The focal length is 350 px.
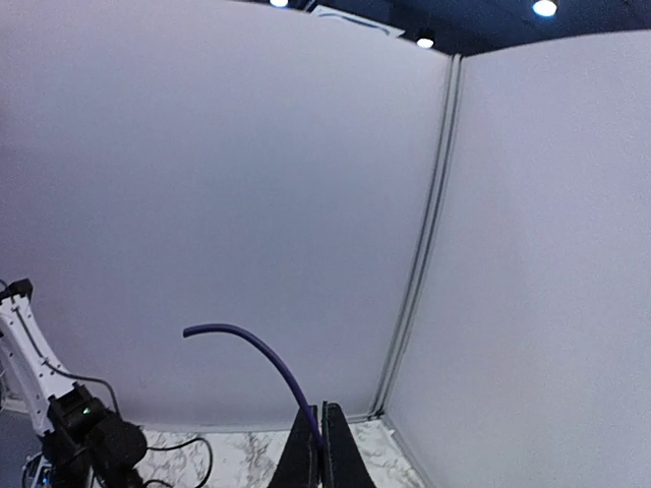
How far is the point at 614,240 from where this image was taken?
1.223ft

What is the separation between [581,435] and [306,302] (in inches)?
23.91

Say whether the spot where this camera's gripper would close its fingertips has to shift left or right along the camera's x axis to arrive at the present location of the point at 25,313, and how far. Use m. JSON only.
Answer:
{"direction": "left", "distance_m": 0.443}

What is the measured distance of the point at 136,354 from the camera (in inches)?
27.18

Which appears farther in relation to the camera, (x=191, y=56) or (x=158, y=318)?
(x=158, y=318)

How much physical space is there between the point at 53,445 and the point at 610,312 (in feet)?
2.96

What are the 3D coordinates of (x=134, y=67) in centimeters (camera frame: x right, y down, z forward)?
(-34.4, -32.9, 54.6)

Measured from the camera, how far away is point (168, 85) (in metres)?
0.58

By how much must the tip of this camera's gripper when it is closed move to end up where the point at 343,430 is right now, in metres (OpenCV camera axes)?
(0.005, -0.006, -0.017)

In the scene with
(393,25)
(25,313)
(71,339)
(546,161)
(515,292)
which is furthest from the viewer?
(393,25)

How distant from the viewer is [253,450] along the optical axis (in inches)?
27.12

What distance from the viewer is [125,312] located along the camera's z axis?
66.1 cm

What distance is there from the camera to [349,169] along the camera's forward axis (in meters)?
0.72

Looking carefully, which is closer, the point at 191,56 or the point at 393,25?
the point at 191,56

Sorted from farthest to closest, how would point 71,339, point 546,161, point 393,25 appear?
1. point 393,25
2. point 71,339
3. point 546,161

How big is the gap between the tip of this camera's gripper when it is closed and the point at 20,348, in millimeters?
515

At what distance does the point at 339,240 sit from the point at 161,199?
0.38 metres

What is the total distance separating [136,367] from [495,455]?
0.78 metres

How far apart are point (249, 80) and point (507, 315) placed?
0.65 metres

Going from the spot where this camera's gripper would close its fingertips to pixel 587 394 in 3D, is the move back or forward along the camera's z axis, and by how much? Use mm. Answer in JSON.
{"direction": "forward", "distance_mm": 283}

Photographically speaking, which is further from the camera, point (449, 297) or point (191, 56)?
point (449, 297)

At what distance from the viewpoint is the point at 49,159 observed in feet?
1.76

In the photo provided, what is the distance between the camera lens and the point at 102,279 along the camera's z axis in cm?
62.8

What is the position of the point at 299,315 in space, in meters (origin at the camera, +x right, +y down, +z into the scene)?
(-0.039, 0.167, 0.780)

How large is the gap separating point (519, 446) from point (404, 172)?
0.61 metres

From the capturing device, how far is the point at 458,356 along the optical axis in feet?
2.21

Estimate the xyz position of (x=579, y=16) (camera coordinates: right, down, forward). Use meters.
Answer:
(2.673, -2.292, 2.353)
